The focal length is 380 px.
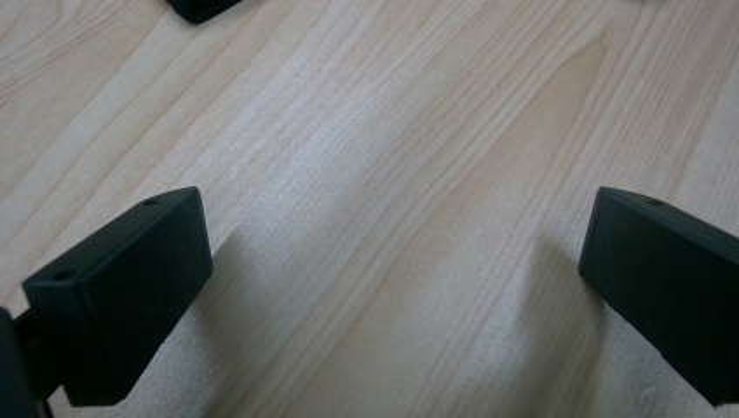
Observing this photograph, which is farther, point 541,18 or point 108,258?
point 541,18

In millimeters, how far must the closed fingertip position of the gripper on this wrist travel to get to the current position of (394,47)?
60

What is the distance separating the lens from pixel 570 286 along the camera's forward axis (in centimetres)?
9.3

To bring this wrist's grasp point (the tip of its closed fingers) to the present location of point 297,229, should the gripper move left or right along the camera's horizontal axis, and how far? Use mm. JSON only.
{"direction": "left", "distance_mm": 29}

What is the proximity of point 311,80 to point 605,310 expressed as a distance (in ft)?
0.34

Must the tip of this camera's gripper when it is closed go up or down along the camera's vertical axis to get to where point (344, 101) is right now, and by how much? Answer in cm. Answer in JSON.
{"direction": "up", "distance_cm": 3.9}

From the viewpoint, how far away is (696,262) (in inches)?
2.40

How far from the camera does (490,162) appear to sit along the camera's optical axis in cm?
10.6

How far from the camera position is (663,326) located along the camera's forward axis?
67mm

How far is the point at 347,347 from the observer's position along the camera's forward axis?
0.287 feet

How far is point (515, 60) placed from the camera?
120 mm

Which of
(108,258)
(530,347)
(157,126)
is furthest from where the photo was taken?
(157,126)

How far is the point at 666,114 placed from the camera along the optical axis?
113 millimetres

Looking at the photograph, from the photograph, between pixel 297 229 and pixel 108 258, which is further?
pixel 297 229

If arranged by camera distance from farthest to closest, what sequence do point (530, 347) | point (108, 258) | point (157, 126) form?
point (157, 126) > point (530, 347) > point (108, 258)

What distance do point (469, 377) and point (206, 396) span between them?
59 millimetres

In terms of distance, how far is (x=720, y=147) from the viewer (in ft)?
0.36

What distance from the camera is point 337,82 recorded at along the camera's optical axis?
11.6 cm

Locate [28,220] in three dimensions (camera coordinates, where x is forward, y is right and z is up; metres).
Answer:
(0.098, -0.089, -0.003)

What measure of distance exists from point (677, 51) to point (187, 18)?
162mm

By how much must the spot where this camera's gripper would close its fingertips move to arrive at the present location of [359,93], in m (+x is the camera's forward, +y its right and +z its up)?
(0.002, -0.013, 0.042)

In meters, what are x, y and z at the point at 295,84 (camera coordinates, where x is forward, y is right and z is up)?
(0.116, -0.022, 0.038)

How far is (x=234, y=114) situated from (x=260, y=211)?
0.03 metres

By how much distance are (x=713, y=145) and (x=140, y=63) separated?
0.17 metres

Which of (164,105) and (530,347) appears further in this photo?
(164,105)

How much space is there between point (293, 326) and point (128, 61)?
10.0 centimetres

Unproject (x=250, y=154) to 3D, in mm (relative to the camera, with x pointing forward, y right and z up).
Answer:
(106, -33, 15)
